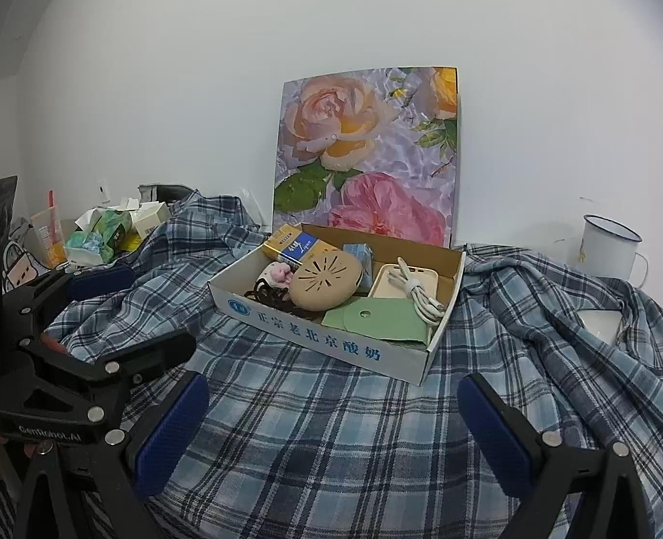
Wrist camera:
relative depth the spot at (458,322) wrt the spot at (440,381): 7 cm
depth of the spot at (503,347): 22 cm
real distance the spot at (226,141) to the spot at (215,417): 57 cm
